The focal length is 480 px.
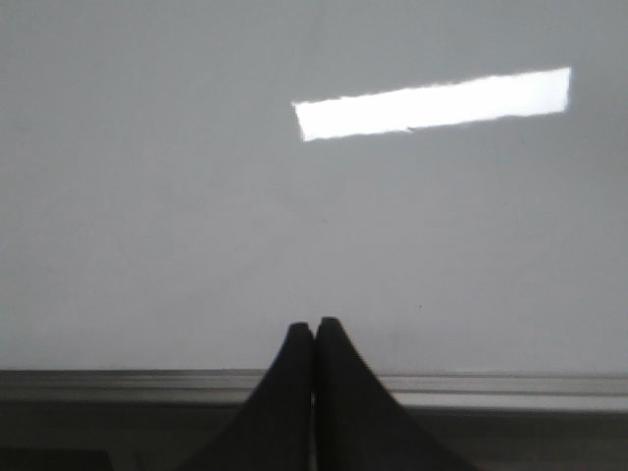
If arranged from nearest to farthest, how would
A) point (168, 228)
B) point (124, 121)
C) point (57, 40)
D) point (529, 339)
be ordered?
point (529, 339), point (168, 228), point (124, 121), point (57, 40)

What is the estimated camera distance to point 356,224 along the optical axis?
0.288m

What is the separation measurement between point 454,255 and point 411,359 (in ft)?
0.207

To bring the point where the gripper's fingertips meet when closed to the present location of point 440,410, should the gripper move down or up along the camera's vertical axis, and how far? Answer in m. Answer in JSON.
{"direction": "down", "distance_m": 0.065}

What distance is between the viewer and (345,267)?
0.928ft

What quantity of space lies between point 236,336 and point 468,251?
5.63 inches

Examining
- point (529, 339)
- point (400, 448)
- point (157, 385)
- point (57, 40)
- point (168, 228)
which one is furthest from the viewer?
point (57, 40)

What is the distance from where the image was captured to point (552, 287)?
0.261m

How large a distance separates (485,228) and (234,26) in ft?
0.707

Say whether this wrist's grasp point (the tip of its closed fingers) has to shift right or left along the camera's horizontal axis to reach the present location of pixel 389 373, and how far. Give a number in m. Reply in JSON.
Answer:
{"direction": "right", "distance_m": 0.039}

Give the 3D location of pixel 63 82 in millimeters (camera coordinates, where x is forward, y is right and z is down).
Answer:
(348, -183, -102)

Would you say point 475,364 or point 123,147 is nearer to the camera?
point 475,364

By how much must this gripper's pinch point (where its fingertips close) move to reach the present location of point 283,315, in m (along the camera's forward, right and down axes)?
(0.165, -0.021, 0.021)

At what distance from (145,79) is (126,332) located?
17.2cm

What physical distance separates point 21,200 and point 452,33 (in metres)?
0.308

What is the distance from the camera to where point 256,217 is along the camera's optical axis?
300 millimetres

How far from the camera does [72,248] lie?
12.48 inches

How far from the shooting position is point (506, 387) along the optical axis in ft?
0.822

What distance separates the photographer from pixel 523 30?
297 mm

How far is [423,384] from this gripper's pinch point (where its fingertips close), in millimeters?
163

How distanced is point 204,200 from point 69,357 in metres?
0.127

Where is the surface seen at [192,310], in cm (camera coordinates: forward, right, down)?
(29.3, -7.6, 5.2)

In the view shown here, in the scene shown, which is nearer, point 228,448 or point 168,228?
point 228,448

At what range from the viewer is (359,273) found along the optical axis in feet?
0.921

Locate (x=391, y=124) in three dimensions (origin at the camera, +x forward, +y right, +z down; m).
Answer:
(0.299, 0.045, -0.063)

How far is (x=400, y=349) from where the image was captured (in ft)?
0.876
